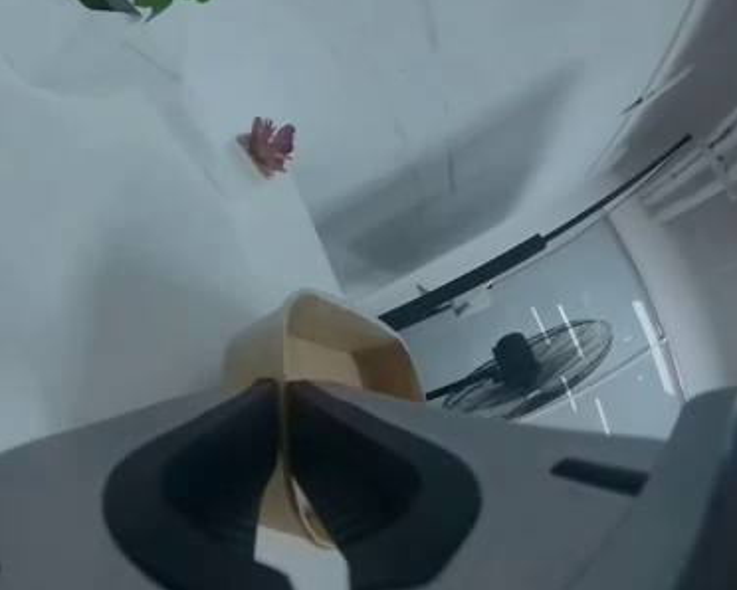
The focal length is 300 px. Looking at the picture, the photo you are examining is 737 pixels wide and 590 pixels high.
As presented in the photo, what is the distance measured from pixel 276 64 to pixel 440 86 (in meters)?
0.324

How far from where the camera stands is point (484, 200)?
4.200 feet

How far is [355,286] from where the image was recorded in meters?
1.854

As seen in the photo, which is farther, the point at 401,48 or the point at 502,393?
the point at 502,393

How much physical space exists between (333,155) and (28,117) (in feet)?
1.672

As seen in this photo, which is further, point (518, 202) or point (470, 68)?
point (518, 202)

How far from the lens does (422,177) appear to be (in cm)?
80.6

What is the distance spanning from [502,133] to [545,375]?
99.2 cm

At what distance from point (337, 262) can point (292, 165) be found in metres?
0.724

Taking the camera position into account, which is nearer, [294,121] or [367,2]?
[367,2]

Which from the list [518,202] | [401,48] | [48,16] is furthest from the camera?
[518,202]

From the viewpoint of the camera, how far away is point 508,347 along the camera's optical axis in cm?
129.6

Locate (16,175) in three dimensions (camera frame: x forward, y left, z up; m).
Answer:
(0.073, 0.170, 0.053)

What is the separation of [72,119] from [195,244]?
0.421 ft

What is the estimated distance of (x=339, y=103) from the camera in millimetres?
414

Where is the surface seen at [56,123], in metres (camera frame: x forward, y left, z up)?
(0.095, 0.182, 0.098)

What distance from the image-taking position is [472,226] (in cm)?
162.7

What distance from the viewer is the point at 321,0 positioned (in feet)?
0.787

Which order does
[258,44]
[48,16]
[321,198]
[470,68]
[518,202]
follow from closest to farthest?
[48,16] < [258,44] < [470,68] < [321,198] < [518,202]

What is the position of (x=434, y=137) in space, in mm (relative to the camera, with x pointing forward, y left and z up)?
(638, -167, 350)

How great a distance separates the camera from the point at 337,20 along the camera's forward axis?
274 mm

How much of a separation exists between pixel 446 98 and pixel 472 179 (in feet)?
1.650

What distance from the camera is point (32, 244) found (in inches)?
3.22
